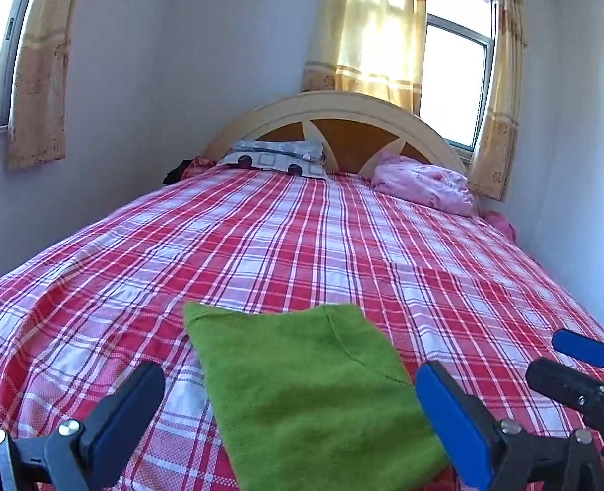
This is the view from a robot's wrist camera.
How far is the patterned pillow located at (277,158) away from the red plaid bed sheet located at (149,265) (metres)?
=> 1.195m
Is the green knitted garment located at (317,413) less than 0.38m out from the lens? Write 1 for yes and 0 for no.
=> 1
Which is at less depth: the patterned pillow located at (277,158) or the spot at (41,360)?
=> The spot at (41,360)
